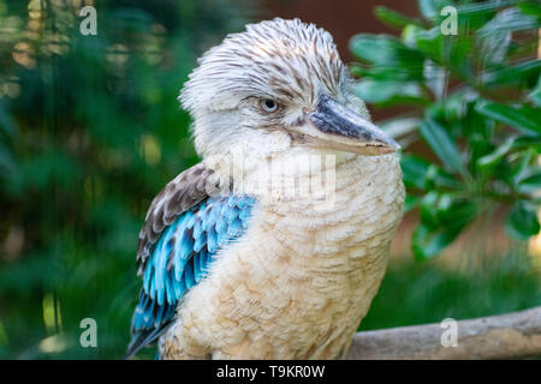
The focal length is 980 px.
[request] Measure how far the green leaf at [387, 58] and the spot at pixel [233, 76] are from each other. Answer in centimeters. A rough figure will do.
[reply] roughly 18 cm
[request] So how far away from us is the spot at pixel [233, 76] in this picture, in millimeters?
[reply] Close to 691 mm.
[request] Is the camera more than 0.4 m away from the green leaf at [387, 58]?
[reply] Yep
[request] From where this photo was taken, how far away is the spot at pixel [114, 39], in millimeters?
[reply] It's about 954 mm away.
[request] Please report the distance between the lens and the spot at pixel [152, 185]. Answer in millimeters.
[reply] Roughly 959 mm.
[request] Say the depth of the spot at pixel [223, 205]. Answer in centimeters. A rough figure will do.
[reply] It's 73 cm away.
